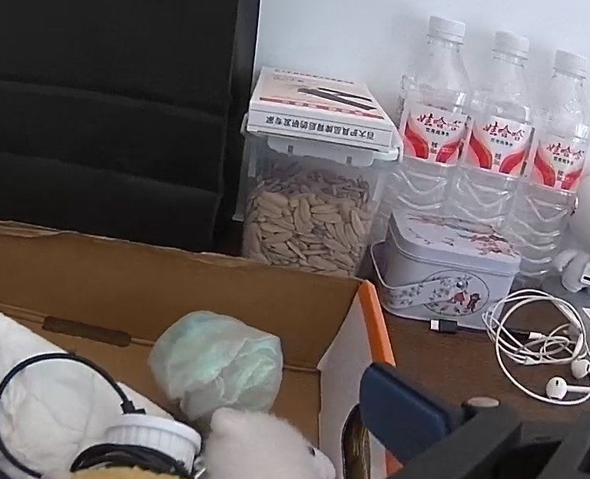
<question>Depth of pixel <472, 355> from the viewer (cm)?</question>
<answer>40.8 cm.</answer>
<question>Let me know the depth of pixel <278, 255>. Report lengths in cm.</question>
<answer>45.3 cm.</answer>
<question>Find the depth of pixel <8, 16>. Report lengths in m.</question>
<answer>0.404 m.</answer>
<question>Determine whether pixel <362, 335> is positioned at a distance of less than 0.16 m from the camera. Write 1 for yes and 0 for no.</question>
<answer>0</answer>
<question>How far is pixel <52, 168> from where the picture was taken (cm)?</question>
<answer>44.5 cm.</answer>
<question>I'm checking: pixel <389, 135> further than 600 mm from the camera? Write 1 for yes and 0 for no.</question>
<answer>0</answer>
